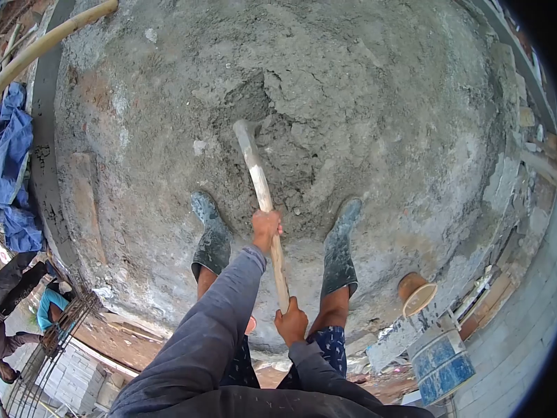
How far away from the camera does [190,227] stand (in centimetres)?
99.7

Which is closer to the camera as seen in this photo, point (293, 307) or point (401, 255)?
point (293, 307)

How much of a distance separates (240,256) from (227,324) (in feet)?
0.57

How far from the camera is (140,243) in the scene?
104.0 cm

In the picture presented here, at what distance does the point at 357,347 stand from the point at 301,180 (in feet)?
5.08

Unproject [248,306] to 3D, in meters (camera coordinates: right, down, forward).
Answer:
(-0.056, 0.190, 0.384)

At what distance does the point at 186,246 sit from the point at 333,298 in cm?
79.3

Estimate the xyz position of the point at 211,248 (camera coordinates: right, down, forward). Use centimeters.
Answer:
(-24.9, 15.0, 76.9)

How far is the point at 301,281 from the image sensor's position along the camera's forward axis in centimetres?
114.5

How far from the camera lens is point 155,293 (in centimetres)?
124.8

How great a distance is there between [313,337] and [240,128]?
676 mm

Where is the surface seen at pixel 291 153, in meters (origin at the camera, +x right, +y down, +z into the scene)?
(0.043, -0.178, 0.673)

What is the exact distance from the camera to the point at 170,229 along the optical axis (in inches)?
39.37

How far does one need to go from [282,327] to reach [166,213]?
0.77m

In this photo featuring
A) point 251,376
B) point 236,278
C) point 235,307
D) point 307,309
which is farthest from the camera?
point 307,309

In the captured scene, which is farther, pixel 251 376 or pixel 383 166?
pixel 383 166

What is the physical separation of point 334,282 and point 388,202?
1.638 feet

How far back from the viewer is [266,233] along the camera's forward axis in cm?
54.1

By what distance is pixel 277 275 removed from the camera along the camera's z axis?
58.1 cm

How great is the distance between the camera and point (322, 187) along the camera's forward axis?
81.2 centimetres

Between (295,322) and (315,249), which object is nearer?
(295,322)

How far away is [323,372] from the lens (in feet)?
1.26

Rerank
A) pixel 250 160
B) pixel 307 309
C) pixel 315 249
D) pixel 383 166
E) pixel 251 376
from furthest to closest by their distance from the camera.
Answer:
pixel 307 309, pixel 315 249, pixel 383 166, pixel 250 160, pixel 251 376
